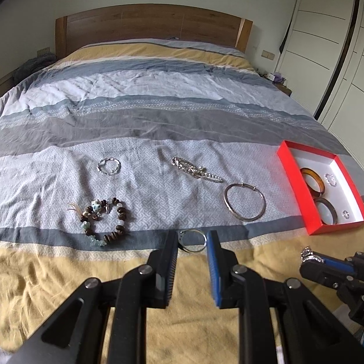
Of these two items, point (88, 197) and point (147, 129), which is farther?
point (147, 129)

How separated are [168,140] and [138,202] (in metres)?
0.145

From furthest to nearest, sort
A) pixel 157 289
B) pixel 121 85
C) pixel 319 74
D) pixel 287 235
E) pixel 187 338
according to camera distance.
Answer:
pixel 319 74 → pixel 121 85 → pixel 287 235 → pixel 187 338 → pixel 157 289

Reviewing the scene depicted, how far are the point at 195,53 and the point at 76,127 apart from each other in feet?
3.751

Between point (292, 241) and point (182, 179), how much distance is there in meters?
0.200

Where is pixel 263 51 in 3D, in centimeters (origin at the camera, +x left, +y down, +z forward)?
(-85.8, -145.5, 142.1)

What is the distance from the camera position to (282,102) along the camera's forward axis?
2.249ft

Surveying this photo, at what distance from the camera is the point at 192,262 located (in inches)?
7.61

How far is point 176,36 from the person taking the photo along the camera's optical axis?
3.979 ft

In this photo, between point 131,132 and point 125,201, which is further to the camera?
point 131,132

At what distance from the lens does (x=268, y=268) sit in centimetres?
19.6

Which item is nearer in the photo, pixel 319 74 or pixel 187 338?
pixel 187 338

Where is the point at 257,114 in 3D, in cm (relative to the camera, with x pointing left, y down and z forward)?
(-23.9, -22.0, 50.6)

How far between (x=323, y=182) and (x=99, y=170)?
47.1 cm

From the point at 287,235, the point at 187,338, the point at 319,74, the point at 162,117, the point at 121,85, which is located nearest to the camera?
the point at 187,338

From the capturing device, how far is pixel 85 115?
0.386m

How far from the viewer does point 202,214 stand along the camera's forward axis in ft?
0.792

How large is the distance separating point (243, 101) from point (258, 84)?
1.514 ft

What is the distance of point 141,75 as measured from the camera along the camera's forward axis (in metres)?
0.646

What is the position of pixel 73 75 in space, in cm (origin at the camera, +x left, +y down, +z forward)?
(55.9, -54.4, 66.9)

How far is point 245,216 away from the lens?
252mm

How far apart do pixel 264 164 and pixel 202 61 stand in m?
1.089

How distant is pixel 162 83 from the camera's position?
1.962 feet
